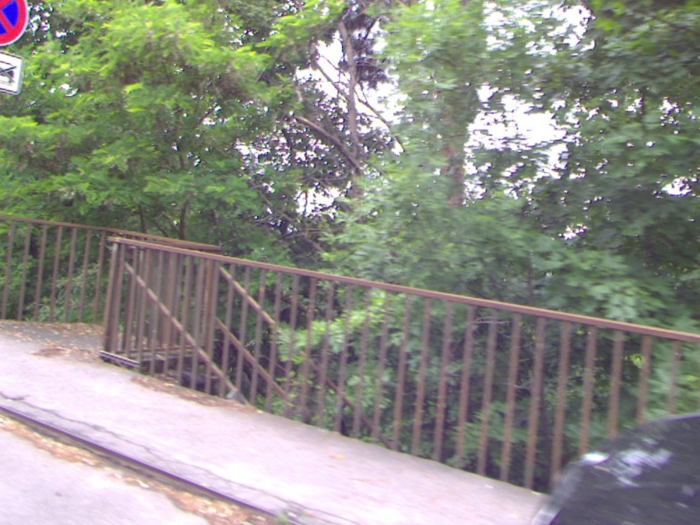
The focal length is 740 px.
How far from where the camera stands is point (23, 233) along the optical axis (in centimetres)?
812

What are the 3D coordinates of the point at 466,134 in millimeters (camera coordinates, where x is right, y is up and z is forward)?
(945, 1000, 5930)

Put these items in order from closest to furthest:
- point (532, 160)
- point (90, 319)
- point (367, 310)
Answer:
point (532, 160) → point (367, 310) → point (90, 319)

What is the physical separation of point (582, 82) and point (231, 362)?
554 inches

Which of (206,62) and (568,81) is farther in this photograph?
(206,62)

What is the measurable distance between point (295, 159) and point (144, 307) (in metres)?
8.05

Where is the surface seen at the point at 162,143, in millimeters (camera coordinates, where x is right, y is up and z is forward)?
(-2023, 1250, 8171)

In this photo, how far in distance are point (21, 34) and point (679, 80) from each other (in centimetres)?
546

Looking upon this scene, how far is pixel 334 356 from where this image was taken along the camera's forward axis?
616cm

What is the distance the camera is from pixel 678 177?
468 cm

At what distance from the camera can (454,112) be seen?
17.9 feet

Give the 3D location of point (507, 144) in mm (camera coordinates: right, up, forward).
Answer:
(1215, 872, 5631)

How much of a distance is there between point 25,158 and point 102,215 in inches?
41.9

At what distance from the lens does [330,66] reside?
1269 cm

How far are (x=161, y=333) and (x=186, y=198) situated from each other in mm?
1894

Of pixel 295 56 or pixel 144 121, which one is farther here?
pixel 295 56

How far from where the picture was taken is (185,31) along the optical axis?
22.9 ft

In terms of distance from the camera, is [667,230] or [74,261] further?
[74,261]

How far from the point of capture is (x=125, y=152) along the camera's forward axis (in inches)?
309

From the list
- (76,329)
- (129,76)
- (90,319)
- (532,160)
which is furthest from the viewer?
(90,319)

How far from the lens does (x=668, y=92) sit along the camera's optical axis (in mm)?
4957

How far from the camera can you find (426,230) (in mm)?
5581

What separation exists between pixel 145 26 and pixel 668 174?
492 centimetres
